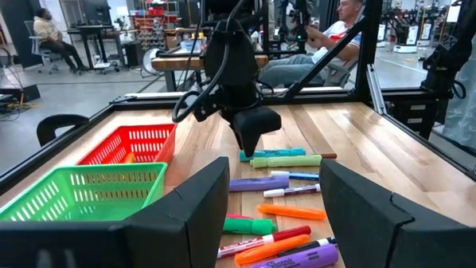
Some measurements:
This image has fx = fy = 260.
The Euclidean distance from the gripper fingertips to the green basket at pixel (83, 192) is 358 mm.
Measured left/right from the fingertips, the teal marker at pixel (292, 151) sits 54 mm right.
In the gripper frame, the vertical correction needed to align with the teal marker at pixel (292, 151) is 147 mm down.
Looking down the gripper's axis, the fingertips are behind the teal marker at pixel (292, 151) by 332 mm.
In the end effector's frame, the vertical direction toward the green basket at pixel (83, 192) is down.
